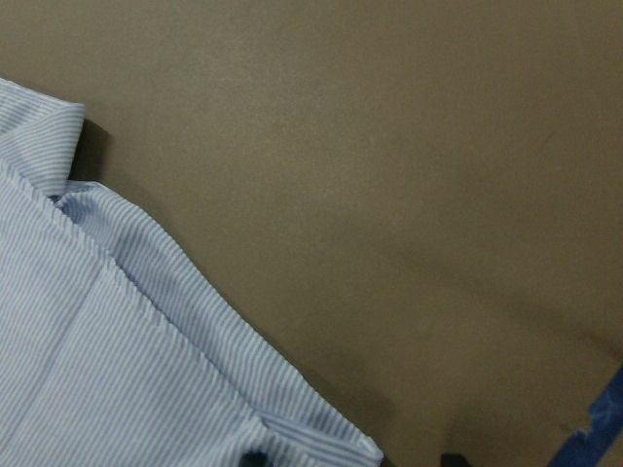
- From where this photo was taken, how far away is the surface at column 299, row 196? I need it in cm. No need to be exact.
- 19 cm.
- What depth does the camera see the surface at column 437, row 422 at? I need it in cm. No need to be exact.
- 15 cm.
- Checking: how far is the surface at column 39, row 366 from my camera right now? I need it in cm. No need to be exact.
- 20 cm.
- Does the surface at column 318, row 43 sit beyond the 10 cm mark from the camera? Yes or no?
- Yes.
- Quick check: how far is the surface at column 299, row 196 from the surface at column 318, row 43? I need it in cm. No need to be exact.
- 8 cm.
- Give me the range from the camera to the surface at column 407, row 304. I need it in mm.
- 167 mm.
